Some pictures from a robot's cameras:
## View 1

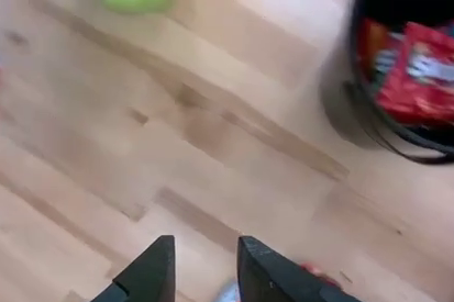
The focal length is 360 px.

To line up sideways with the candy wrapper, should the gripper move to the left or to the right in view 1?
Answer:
right
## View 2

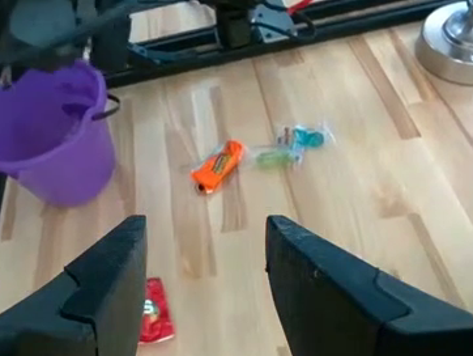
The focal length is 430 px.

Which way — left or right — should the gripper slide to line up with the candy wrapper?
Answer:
left
